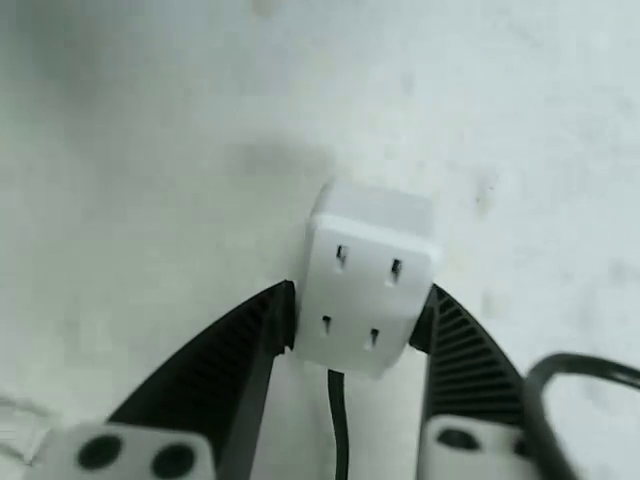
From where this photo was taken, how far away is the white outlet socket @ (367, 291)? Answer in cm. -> 11.8 cm
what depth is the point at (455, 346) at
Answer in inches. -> 4.0 in
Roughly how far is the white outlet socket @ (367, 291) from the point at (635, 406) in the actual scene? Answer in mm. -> 128 mm
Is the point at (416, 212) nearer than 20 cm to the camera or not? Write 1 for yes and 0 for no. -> 1
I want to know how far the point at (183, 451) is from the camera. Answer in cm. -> 7.3 cm
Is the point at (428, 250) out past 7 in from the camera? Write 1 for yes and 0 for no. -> 0
